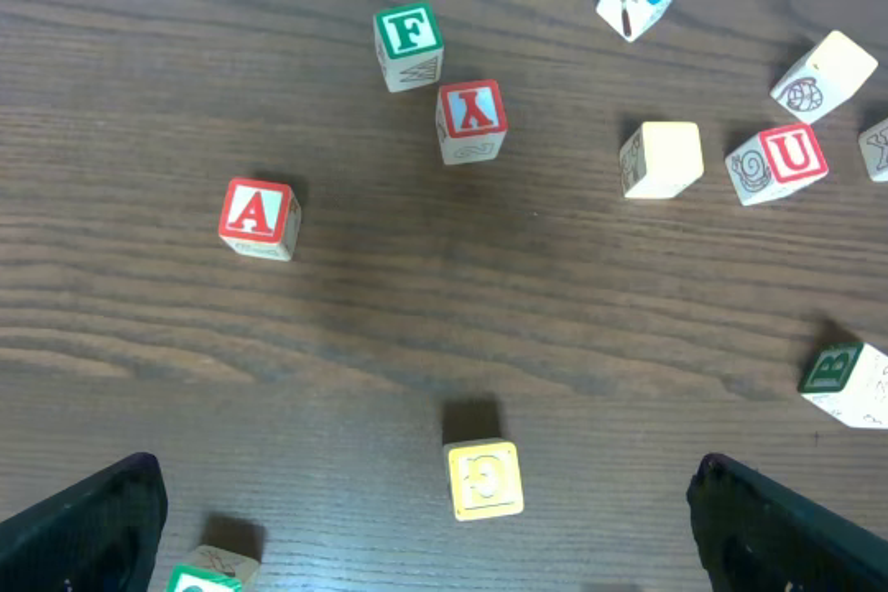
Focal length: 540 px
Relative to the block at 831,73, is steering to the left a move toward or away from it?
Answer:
Away from
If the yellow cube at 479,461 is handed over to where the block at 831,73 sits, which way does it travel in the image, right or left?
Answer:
Right
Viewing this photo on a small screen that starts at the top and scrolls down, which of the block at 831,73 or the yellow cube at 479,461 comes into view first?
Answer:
The block
